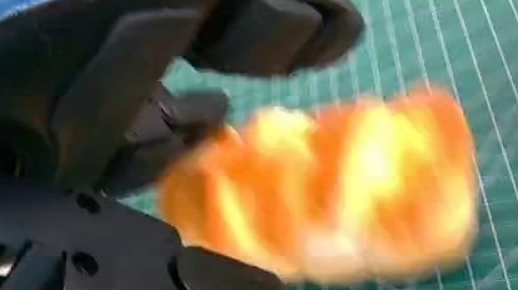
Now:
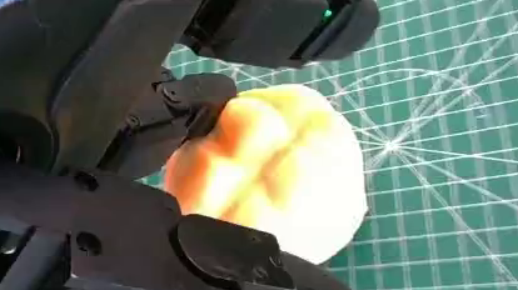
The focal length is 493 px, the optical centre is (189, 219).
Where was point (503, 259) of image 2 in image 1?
out of view
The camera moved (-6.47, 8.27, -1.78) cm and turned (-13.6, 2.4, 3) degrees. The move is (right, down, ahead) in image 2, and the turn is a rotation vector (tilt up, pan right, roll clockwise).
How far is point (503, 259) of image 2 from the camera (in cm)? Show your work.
Match in image 1: out of view, so can't triangulate
Depth by eye: about 16.4 cm
